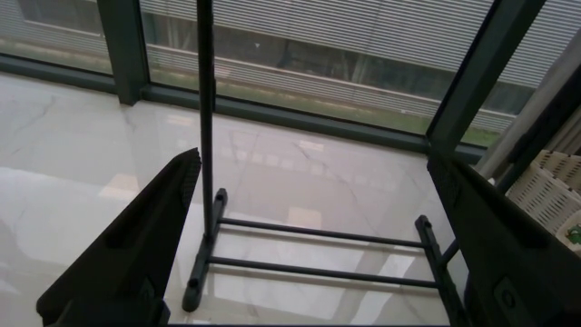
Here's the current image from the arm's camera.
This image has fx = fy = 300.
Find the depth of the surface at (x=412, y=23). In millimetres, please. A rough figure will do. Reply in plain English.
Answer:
It's 1107 mm away.
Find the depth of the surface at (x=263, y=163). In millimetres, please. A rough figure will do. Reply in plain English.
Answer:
It's 1101 mm away.
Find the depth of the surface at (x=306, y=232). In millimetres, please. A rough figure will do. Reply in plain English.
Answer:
It's 885 mm away.
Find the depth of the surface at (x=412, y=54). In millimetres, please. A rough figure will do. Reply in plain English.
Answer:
It's 1178 mm away.
